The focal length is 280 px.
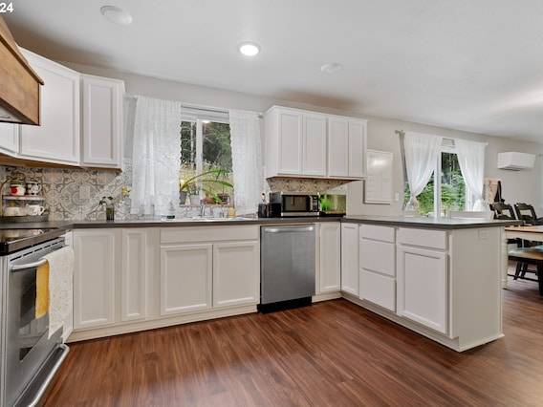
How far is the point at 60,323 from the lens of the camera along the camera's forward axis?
5.48ft

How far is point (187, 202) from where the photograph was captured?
10.3 feet

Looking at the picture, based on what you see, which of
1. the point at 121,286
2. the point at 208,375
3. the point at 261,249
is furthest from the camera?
the point at 261,249

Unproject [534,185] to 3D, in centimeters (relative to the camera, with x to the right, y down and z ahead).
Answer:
(561, -38, 591)

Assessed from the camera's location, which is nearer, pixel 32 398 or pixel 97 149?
pixel 32 398

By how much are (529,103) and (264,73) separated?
3599 mm

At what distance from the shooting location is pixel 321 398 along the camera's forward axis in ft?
5.08

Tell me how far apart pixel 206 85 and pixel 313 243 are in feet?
6.95

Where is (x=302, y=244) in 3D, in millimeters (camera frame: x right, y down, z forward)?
(327, 425, 2941)

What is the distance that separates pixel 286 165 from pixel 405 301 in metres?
1.81

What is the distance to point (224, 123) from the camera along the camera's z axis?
11.0 feet

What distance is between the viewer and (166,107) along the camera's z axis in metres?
2.98

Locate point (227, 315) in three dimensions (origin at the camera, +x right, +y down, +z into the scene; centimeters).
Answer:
(-42, 107, 270)

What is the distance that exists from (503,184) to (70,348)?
7084mm

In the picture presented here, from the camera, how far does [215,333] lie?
2.35m

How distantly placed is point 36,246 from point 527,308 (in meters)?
4.21

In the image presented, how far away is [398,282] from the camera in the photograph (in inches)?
96.0

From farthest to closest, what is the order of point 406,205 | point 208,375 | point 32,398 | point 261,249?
point 406,205
point 261,249
point 208,375
point 32,398

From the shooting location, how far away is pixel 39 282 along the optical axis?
142cm

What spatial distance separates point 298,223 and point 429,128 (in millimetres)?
3373

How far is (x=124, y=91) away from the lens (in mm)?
2725

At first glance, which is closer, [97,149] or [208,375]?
[208,375]
